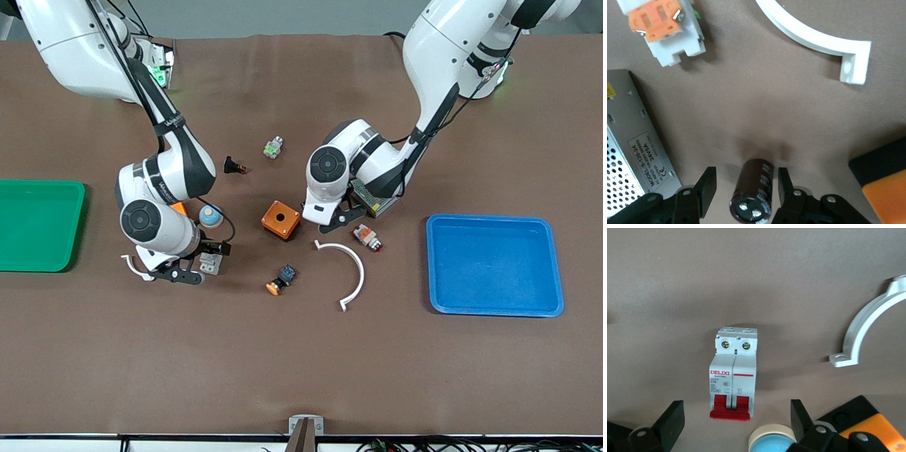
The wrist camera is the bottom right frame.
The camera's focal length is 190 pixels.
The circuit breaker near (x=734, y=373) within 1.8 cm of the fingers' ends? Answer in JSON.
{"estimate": false}
